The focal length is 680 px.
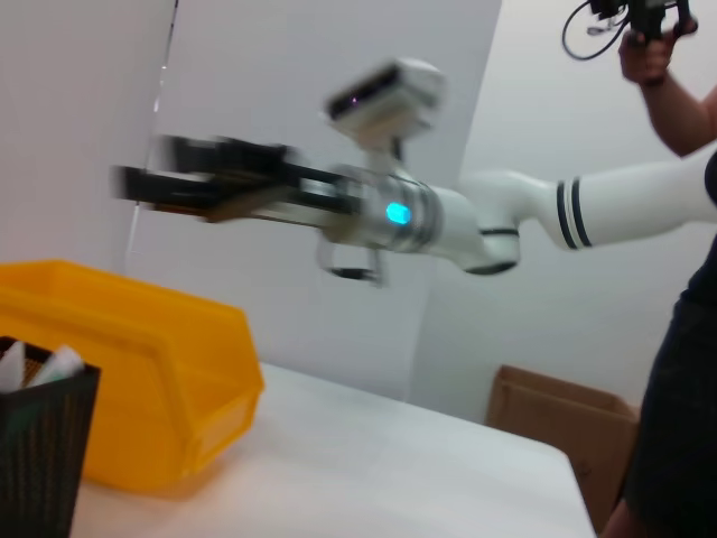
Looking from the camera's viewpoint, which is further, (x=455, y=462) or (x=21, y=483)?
(x=455, y=462)

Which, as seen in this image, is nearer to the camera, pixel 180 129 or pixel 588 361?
pixel 180 129

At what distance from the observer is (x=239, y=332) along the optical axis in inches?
22.47

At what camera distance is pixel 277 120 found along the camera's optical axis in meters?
0.854

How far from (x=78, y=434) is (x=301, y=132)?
0.548 metres

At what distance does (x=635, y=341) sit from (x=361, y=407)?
220.5 centimetres

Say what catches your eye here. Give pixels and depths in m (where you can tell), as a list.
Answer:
- cardboard box (560, 405): 2.386 m
- yellow bin (136, 371): 0.452 m
- person (672, 337)

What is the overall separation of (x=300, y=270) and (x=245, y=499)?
15.95 inches

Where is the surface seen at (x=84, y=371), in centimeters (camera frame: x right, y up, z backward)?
(-14.9, -5.6, -38.6)

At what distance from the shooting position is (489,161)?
2.632 meters

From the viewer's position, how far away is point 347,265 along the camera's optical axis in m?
0.869

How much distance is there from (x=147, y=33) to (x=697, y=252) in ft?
7.828

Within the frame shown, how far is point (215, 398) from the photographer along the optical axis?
570 mm

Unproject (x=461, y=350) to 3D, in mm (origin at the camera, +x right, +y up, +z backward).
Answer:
(443, -316, -2754)

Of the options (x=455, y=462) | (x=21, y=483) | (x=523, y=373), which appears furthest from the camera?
(x=523, y=373)

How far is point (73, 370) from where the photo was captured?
0.383 metres

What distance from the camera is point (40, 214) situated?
706mm

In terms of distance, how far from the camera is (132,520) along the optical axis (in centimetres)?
44.5
